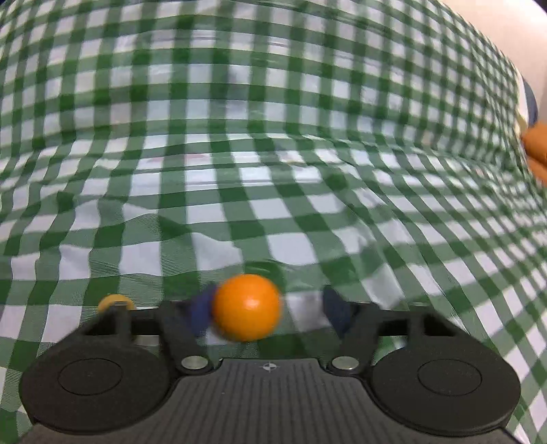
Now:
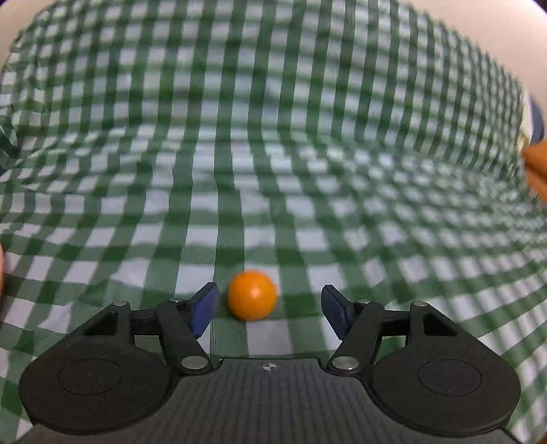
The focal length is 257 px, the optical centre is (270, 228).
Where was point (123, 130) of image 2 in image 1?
[55, 149]
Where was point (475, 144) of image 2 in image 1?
[478, 132]
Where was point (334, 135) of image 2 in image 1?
[320, 130]
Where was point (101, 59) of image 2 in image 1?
[30, 64]
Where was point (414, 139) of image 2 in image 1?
[414, 130]
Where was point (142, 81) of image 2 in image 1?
[73, 84]
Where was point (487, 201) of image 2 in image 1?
[502, 199]
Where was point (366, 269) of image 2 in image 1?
hidden
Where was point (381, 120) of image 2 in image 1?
[376, 108]
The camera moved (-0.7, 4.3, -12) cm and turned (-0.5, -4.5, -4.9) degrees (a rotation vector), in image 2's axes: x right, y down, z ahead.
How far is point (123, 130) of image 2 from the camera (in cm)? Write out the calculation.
Same point in image 1: (55, 149)
Lens distortion: too large to triangulate
Depth ≈ 41.5 cm
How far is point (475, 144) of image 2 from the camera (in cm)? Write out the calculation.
Same point in image 1: (478, 132)
Lens distortion: too large to triangulate
Depth ≈ 55.3 cm
